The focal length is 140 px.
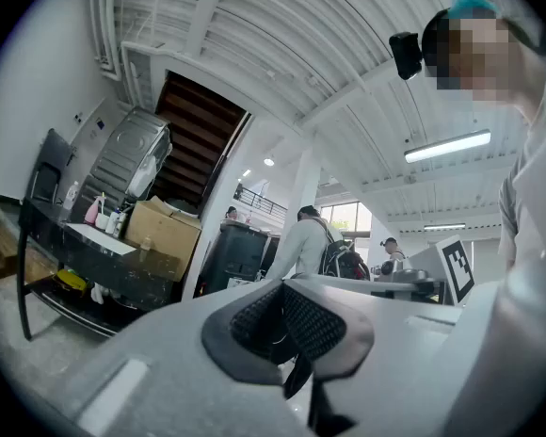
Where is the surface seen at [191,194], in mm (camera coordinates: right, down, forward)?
(-1746, -499, 2809)

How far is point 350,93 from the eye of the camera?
103.1 cm

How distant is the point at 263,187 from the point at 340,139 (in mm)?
2723

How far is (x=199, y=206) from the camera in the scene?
298.1 centimetres

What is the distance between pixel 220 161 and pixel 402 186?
133.93 inches

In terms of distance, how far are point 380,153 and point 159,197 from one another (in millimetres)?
4215

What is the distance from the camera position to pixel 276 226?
179.22 inches

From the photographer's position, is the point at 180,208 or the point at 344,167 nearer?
the point at 180,208

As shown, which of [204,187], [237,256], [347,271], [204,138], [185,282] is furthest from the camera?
[204,187]

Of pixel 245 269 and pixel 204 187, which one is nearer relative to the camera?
pixel 245 269

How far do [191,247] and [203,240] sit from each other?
242 millimetres

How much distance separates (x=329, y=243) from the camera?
0.725 meters

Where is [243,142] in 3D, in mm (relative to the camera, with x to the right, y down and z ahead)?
(-359, -893, 1539)

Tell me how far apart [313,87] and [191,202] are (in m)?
3.004

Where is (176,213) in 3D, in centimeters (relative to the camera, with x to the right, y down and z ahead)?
(-107.4, -4.9, 142.7)

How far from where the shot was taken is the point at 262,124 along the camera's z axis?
1685 mm

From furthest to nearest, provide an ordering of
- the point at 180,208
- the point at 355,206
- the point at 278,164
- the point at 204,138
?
1. the point at 355,206
2. the point at 278,164
3. the point at 204,138
4. the point at 180,208

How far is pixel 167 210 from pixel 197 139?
139.7 centimetres

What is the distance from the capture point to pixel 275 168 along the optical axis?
3.551m

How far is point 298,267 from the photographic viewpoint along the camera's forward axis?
769 mm

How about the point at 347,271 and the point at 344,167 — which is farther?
the point at 344,167

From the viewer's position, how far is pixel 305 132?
1.791m

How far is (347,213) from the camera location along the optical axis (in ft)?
16.721
